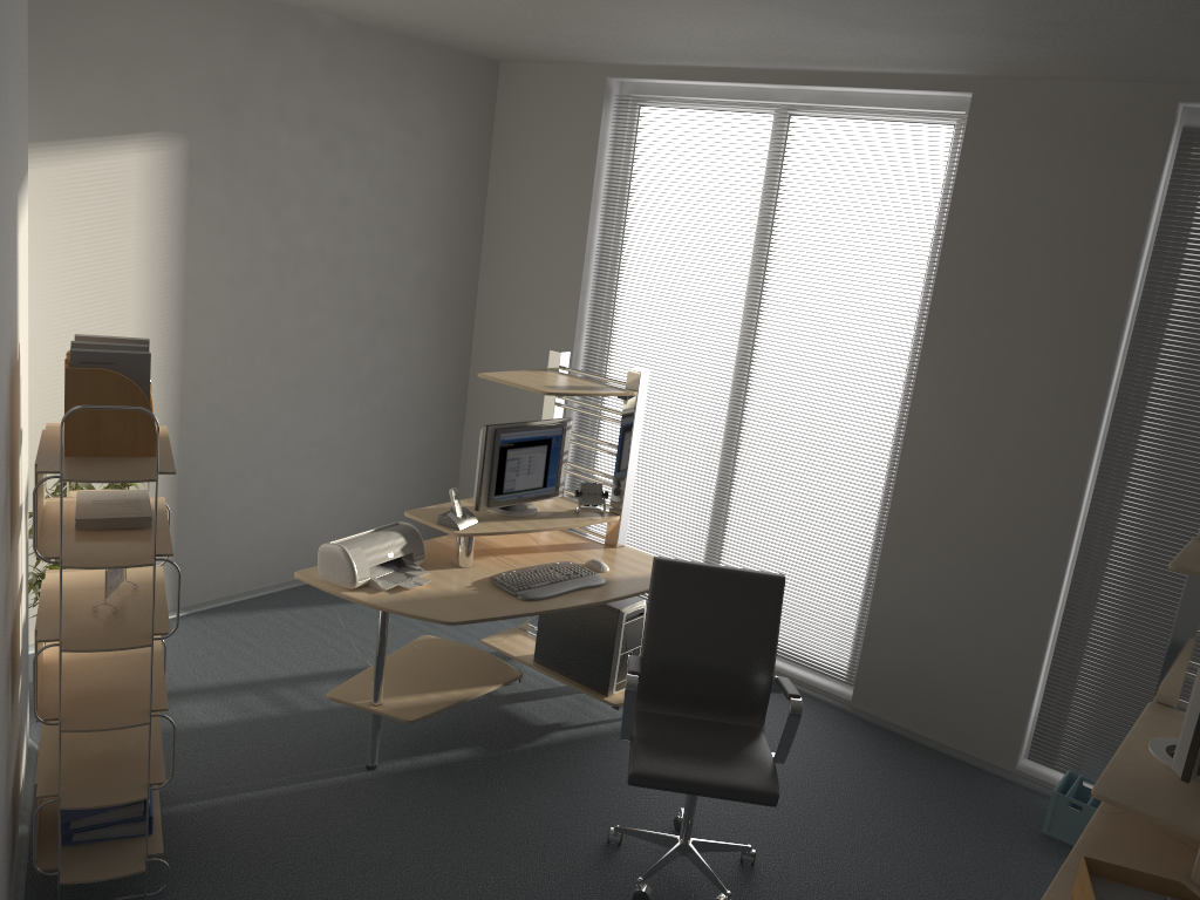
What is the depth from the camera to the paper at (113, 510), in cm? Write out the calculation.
Opposite edges: (75, 510), (151, 508)
Real span across the view ≈ 24.1 cm
Apparent span = √((151 - 75)² + (510 - 508)²) = 76 px
Focal length ≈ 1040 px
Depth = focal length · real span / apparent span = 1040 · 24.1 / 76 = 329.8 cm
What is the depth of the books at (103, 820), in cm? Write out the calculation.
Opposite edges: (60, 828), (147, 817)
Real span across the view ≈ 28.7 cm
Apparent span = √((147 - 60)² + (828 - 817)²) = 88 px
Depth = focal length · real span / apparent span = 1040 · 28.7 / 88 = 339.2 cm
